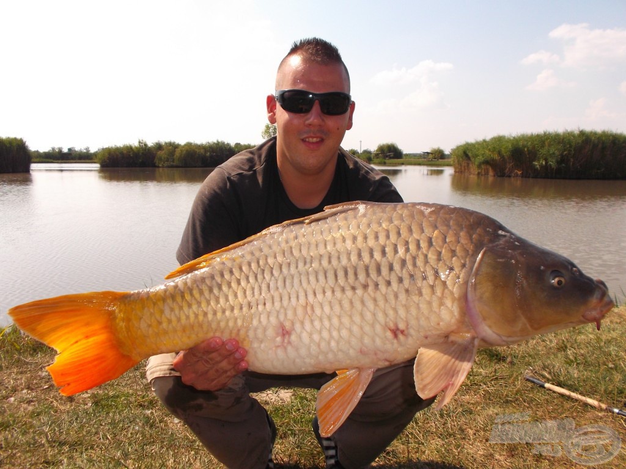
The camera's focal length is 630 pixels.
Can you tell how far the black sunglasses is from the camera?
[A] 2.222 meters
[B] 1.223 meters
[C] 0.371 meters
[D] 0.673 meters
[B]
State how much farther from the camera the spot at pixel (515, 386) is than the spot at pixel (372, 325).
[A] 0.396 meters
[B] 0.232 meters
[A]
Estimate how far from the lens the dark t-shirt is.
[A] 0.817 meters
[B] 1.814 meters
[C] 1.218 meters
[C]
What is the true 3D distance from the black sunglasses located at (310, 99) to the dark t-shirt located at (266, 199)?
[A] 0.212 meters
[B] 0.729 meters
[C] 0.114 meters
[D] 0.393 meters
[A]
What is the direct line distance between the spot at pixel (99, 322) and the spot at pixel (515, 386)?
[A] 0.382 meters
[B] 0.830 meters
[B]
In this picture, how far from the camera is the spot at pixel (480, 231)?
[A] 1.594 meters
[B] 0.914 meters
[B]
